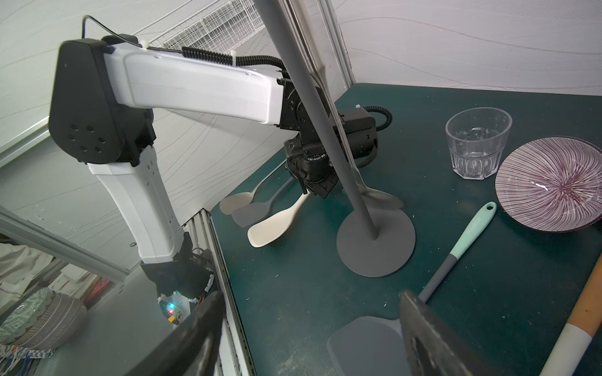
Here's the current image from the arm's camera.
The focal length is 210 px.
The camera sees the rack pole @ (x=325, y=130) at a depth of 0.24 m.
The distance between the lens and the surface at (x=516, y=88) is 0.49 m.
Between the cream blade @ (x=267, y=229) and the surface at (x=108, y=131), the object deeper in the scene is the cream blade @ (x=267, y=229).
The vector from the cream blade @ (x=267, y=229) to the rack pole @ (x=325, y=130) has a length of 0.32 m.
Of the surface at (x=94, y=248) and the surface at (x=437, y=211), the one with the larger depth is the surface at (x=94, y=248).
The surface at (x=196, y=73) has a depth from the camera of 0.24 m.
Comparing the surface at (x=528, y=71) with the surface at (x=83, y=105), the nearer to the camera is the surface at (x=83, y=105).
In the real scene, the surface at (x=83, y=105) and the surface at (x=108, y=131) are separated by 0.03 m, point to point.
